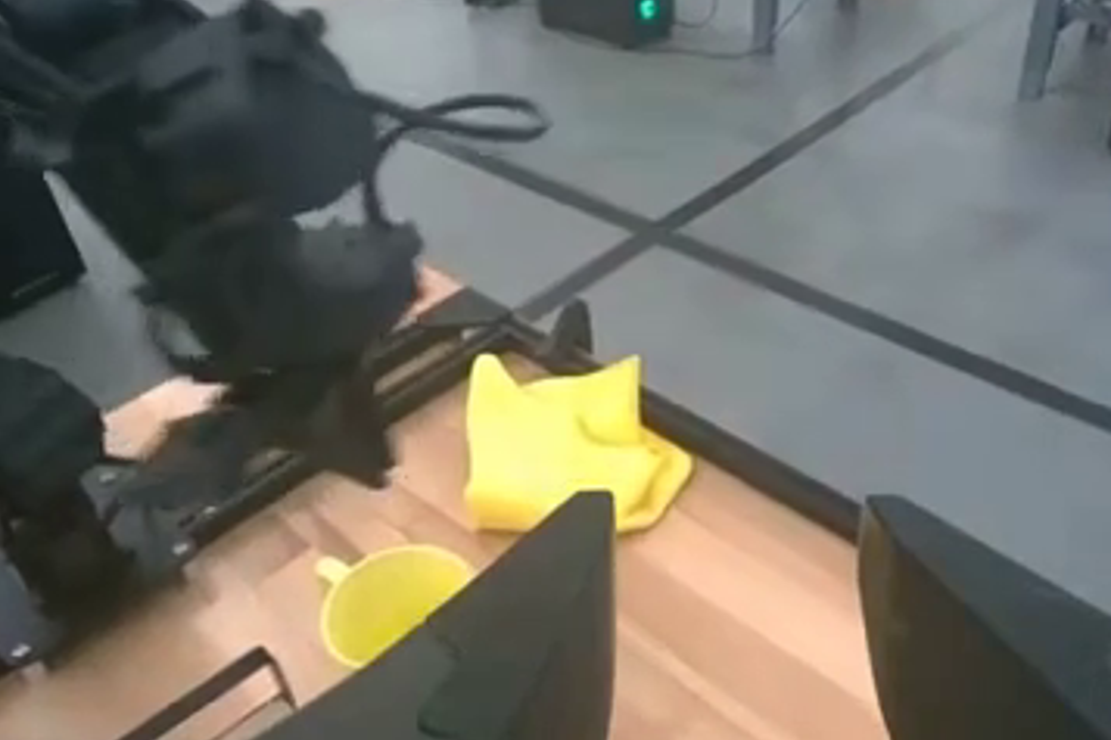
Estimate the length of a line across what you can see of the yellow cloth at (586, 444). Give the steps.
True size ≈ 15.0 cm
Endpoints: (472, 442), (677, 447)
Size in pixels = √((677 - 472)² + (447 - 442)²) = 205 px
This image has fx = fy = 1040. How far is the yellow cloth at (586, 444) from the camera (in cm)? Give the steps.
Depth = focal length · true size / size in pixels = 1040 · 15.0 / 205 = 76.1 cm
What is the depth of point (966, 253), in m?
2.52
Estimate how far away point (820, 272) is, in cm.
247.9
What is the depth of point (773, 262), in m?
2.51
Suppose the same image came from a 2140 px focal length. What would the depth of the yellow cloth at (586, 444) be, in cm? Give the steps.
Depth = focal length · true size / size in pixels = 2140 · 15.0 / 205 = 156.6 cm
